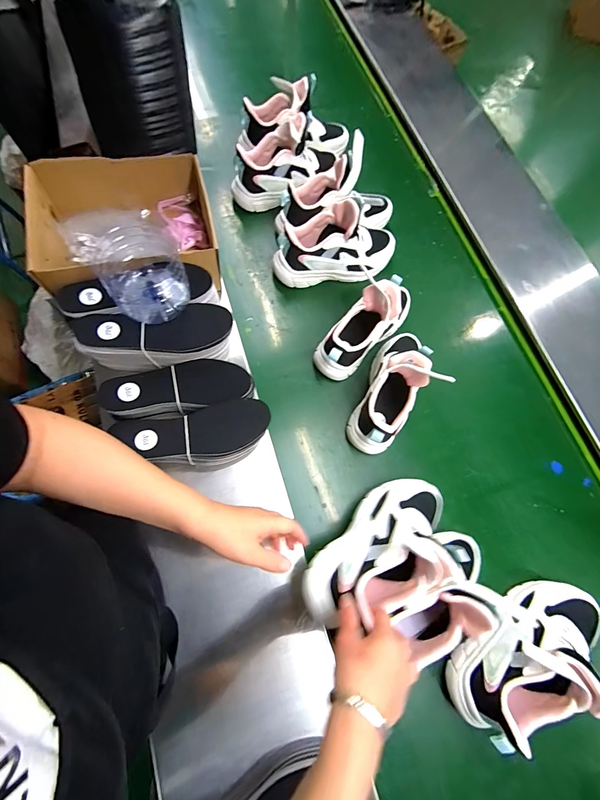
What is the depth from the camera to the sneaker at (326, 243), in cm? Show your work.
Opposite edges: (277, 243), (395, 243)
True span parallel to the image plane ≈ 22.5 cm
Apparent span = 395 - 277 = 118 px
Focal length ≈ 320 px
Distance = focal length × true span / apparent span = 320 × 22.5 / 118 = 61.0 cm
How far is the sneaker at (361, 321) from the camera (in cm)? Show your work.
Opposite edges: (402, 278), (321, 375)
True span parallel to the image plane ≈ 22.0 cm
Apparent span = √((402 - 321)² + (375 - 278)²) = 126 px
Distance = focal length × true span / apparent span = 320 × 22.0 / 126 = 55.9 cm
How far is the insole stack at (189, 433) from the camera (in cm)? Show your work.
Opposite edges: (114, 437), (269, 410)
True span parallel to the image plane ≈ 23.2 cm
Apparent span = √((269 - 114)² + (437 - 410)²) = 157 px
Distance = focal length × true span / apparent span = 320 × 23.2 / 157 = 47.3 cm
